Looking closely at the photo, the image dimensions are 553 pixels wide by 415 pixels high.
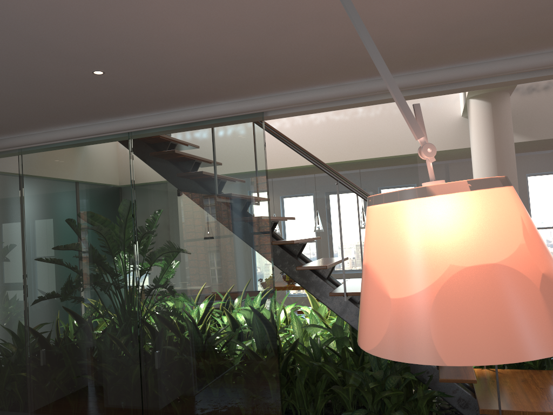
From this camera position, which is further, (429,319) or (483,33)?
(483,33)

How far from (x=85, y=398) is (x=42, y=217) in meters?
1.25

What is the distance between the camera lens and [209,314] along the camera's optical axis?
9.46 ft

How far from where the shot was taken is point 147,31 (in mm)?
1778

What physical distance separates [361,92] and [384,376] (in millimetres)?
1635

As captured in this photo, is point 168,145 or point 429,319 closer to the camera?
point 429,319

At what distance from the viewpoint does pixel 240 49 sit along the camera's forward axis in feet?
6.59

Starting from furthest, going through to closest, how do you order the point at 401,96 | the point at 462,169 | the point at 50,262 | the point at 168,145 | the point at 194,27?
1. the point at 462,169
2. the point at 50,262
3. the point at 168,145
4. the point at 194,27
5. the point at 401,96

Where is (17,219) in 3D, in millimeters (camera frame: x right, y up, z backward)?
(-1848, -87, -3411)

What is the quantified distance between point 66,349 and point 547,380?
312cm

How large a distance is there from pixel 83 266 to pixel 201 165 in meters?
1.07

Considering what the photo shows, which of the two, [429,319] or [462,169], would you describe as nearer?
[429,319]

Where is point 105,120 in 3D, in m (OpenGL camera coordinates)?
(-1.08, 0.55, -3.02)

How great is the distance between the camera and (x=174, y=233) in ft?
9.75

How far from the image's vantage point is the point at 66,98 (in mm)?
2521

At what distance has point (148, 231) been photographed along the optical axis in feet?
9.95

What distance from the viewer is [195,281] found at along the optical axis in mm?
2920

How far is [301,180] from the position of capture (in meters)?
5.29

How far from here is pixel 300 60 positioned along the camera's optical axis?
7.16 feet

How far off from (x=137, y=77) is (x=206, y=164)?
773 mm

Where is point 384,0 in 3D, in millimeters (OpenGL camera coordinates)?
(373, 715, -1657)

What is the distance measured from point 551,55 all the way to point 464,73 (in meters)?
0.39

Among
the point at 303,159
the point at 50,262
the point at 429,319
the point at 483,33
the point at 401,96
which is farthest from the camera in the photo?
the point at 303,159
